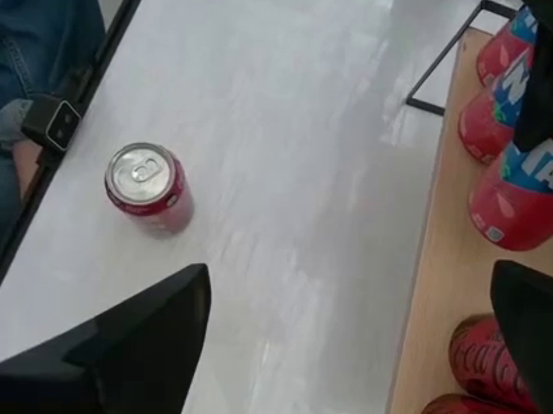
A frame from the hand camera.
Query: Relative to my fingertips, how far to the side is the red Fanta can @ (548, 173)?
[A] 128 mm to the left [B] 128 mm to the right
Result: [B]
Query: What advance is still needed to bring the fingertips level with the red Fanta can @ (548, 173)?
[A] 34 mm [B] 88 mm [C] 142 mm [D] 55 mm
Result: [C]
